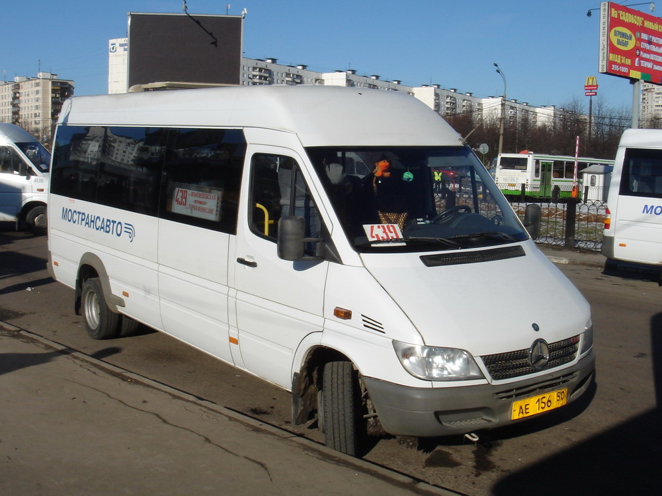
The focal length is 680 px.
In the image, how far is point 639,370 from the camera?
22.4 feet

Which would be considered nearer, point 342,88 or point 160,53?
point 342,88

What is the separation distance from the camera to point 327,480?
4.08 meters

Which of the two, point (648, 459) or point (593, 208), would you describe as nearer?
point (648, 459)

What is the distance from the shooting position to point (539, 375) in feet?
14.2

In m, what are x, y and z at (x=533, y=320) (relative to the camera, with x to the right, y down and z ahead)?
(1.30, 0.46, 4.37)

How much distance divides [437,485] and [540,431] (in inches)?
53.8

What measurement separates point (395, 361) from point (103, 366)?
3.40m

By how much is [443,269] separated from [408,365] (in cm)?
79

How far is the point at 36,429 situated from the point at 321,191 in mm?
2611

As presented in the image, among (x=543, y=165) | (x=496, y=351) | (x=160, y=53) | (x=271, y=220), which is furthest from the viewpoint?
(x=543, y=165)

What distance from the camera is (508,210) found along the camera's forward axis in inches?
218

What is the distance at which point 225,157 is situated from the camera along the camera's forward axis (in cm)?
559

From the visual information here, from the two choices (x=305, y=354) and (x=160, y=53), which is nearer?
(x=305, y=354)

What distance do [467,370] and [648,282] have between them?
31.4 feet

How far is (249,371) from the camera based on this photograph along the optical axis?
17.7 ft

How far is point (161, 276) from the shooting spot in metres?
6.28

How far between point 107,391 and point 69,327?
10.2 feet

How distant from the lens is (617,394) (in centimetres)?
613

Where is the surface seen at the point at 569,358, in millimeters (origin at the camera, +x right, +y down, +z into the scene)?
(1583, 732, 4542)

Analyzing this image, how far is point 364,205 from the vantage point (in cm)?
480

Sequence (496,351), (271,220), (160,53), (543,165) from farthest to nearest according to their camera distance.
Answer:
(543,165) > (160,53) > (271,220) > (496,351)

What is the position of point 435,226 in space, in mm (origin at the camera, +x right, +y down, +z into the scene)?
(763, -158, 4988)
